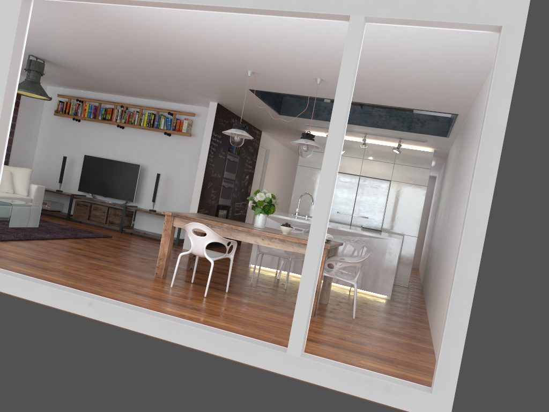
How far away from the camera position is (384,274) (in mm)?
6679

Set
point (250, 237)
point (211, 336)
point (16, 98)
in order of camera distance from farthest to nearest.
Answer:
point (16, 98), point (250, 237), point (211, 336)

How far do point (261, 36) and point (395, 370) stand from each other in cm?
303

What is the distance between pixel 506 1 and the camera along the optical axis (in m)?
2.73

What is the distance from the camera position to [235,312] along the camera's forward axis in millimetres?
4351

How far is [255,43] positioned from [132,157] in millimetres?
5135

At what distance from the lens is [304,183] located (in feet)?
29.6

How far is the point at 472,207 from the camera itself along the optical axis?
2.74 m

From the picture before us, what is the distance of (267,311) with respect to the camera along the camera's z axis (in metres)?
4.61

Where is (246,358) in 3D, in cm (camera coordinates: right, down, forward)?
(-18, 98, 307)

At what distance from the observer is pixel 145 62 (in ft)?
20.0

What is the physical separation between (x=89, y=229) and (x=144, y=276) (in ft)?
11.7

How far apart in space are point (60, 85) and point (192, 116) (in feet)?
9.05

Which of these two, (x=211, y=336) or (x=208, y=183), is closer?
(x=211, y=336)

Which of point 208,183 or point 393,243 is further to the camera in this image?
point 208,183

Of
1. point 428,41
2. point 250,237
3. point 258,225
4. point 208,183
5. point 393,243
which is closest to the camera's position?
point 428,41

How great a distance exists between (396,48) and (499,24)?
1.37 meters

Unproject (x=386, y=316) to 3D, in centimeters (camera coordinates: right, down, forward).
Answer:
(128, 127, 546)

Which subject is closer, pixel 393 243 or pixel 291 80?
pixel 291 80

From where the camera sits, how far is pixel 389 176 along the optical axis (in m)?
8.59

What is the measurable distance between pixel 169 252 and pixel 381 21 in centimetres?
344

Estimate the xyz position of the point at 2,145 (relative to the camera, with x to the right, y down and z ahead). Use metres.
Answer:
(-2.08, -0.47, 3.64)

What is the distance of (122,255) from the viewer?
6.27 m
